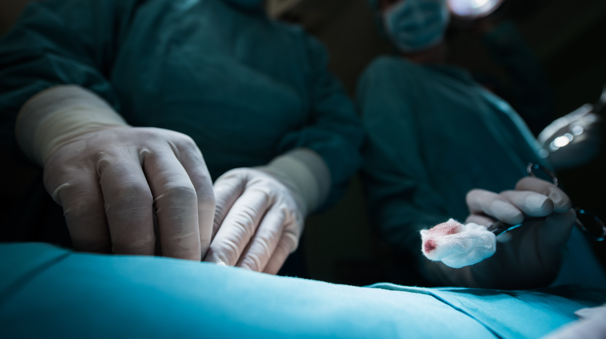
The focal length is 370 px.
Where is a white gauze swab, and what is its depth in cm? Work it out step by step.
Location: (457, 243)
Opposite edges: (422, 243), (496, 244)
Apparent size = √((496 − 422)² + (244 − 243)²) = 74 px
Physical size ≈ 4.7 cm
Depth = focal length × physical size ÷ apparent size = 370 × 4.7 ÷ 74 = 23.5 cm
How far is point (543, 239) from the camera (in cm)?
28.1
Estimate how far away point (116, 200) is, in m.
0.226
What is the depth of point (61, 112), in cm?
30.2
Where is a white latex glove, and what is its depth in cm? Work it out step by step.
Location: (117, 176)
Opposite edges: (23, 107), (208, 243)
Apparent size = √((208 − 23)² + (243 − 107)²) = 230 px
Physical size ≈ 15.5 cm
Depth = focal length × physical size ÷ apparent size = 370 × 15.5 ÷ 230 = 24.9 cm
